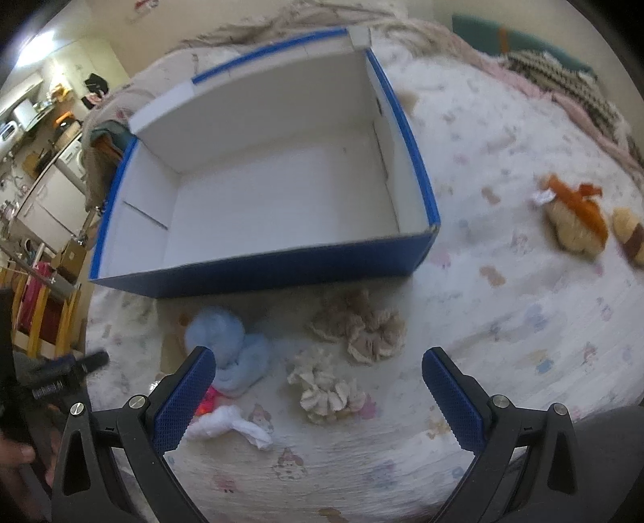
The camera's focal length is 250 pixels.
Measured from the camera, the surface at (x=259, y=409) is 195 millimeters away.
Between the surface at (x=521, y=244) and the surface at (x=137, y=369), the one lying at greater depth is the surface at (x=137, y=369).
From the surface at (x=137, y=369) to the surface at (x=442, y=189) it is 439 millimeters.
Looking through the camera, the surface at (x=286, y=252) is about 141 millimeters away.
